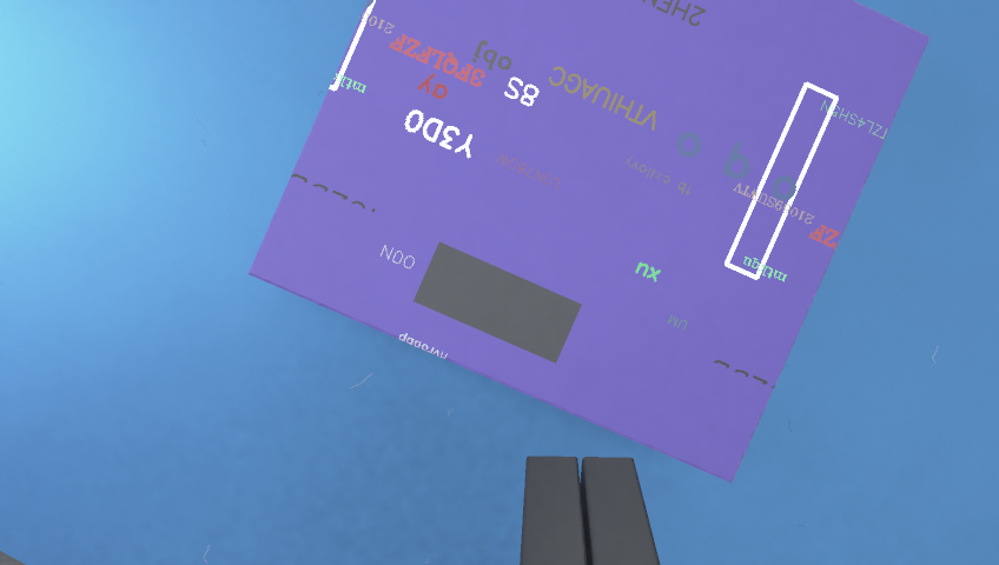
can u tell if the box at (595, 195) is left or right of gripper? right
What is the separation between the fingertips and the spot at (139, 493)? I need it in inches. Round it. 7 in
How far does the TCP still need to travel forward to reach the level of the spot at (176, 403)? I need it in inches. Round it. 4 in
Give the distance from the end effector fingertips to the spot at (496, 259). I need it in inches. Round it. 4 in
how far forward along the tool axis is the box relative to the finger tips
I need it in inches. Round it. 4 in
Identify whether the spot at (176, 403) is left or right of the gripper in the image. left
